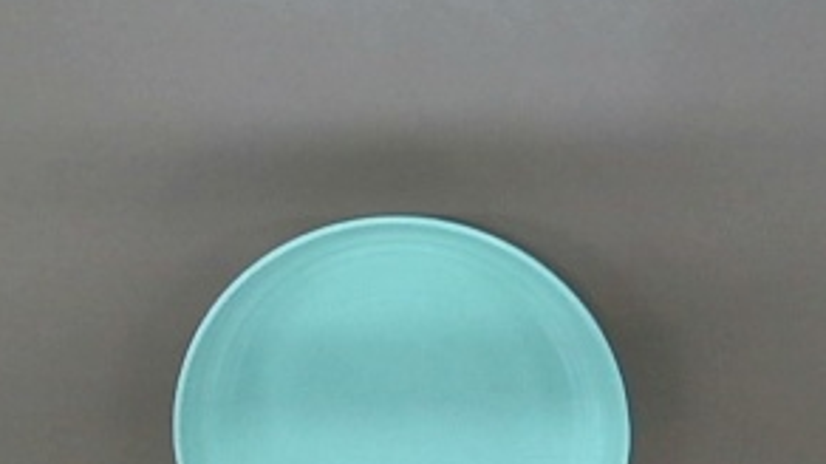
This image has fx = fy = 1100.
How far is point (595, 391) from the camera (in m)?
0.479
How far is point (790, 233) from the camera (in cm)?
47.6
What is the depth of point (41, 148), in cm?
48.4
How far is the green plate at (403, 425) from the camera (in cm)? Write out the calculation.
Physical span ≈ 19.6 cm
Opposite edges: (176, 431), (626, 431)
Apparent span = 626 − 176 = 450 px
Depth = focal length × physical span / apparent span = 1100 × 19.6 / 450 = 47.9 cm
